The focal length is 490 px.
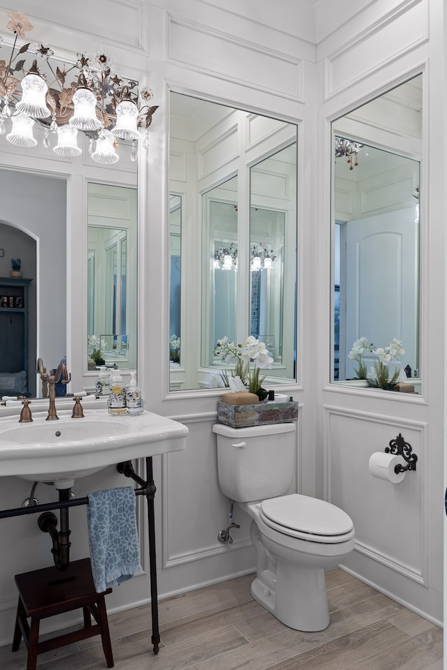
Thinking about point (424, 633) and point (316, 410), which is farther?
point (316, 410)

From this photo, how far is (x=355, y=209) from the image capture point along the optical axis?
2.42 m

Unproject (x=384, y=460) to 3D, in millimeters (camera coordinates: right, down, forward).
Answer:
(692, 539, 2086)

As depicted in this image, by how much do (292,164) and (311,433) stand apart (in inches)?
57.0

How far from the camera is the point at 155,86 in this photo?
2.17 metres

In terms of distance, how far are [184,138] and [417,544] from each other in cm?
208

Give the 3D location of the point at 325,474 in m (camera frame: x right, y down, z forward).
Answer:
(0.54, 0.74, 2.56)

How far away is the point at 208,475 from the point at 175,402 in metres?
0.40

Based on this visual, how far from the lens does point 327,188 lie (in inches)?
101

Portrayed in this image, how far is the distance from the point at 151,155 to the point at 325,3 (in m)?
1.31

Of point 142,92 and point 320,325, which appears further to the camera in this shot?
point 320,325

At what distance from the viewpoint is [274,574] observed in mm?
2152

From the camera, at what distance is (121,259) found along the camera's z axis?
83.4 inches

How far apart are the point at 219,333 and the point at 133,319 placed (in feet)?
1.48

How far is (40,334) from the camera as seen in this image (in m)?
1.95

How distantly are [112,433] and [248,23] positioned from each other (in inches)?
81.8

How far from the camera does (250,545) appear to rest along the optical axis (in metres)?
2.43

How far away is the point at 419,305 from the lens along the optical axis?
2.08 metres

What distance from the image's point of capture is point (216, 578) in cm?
233

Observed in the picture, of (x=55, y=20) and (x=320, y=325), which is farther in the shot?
(x=320, y=325)

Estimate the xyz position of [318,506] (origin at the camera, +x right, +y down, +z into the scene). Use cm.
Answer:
(41, 73, 206)
